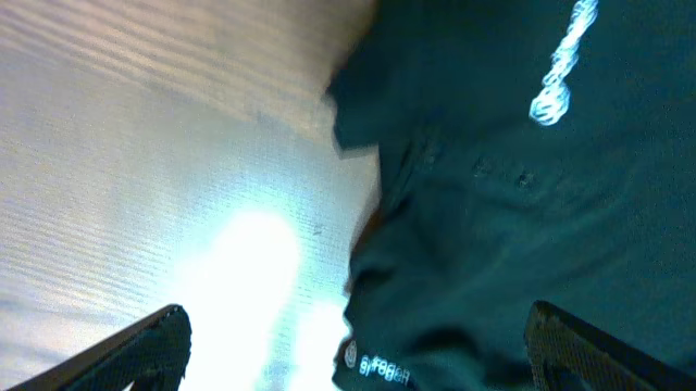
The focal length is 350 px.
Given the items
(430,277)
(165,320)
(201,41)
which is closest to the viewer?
(165,320)

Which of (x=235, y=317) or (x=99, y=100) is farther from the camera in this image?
(x=235, y=317)

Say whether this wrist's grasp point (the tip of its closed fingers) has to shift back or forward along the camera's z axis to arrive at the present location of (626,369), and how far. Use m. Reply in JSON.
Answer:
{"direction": "back", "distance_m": 0.035}

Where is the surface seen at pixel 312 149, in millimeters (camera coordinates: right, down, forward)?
(-28, -35, 263)

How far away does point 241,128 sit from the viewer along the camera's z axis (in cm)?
25.7

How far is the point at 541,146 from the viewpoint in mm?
270

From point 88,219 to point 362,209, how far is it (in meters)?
0.207

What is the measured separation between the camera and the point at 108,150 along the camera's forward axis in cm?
25.4

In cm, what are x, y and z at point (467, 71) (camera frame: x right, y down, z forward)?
(8.4, -9.0, 25.4)

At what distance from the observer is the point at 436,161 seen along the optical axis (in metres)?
0.268

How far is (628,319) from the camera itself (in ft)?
0.989

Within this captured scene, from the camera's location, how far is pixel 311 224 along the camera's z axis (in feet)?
0.901

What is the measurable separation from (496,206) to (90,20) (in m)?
0.319

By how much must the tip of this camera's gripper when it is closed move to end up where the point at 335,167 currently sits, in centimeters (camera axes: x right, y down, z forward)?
(-1.1, -5.5, 17.2)

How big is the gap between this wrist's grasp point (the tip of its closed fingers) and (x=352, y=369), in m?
0.223

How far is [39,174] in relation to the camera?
0.254 meters

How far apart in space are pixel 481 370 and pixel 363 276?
0.433 feet

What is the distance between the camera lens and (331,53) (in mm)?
250

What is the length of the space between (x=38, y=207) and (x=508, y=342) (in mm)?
386

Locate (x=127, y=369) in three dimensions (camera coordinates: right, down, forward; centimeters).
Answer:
(-4.5, 3.5, 7.1)

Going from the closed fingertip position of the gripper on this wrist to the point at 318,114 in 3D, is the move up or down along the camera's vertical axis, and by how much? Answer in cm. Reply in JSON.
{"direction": "up", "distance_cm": 9.3}

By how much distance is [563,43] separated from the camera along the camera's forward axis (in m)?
0.251

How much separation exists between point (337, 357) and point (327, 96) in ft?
0.706

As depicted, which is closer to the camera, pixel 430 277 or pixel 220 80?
pixel 220 80

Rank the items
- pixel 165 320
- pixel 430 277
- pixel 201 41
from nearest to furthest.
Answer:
pixel 165 320, pixel 201 41, pixel 430 277

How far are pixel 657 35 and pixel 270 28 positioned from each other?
0.278m

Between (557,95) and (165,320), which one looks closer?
(165,320)
